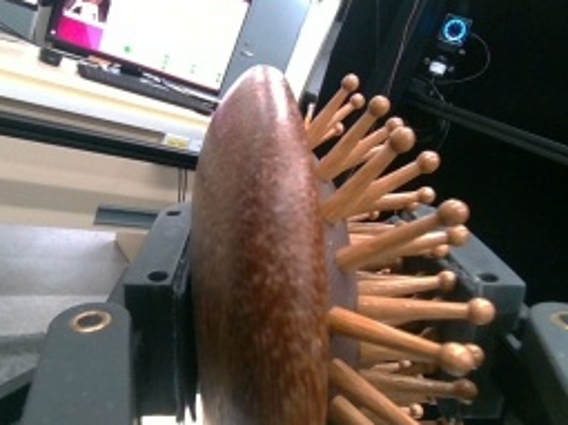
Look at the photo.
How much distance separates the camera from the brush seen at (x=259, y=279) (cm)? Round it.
7 centimeters.
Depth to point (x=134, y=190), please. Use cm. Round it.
Point (x=134, y=190) sits about 145 centimeters away.
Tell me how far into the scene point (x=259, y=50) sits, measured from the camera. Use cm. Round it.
Somewhere near 505 centimeters.
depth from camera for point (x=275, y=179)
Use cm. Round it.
I'd estimate 7 centimeters.
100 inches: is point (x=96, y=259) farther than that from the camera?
nope
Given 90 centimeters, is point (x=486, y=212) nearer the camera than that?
nope
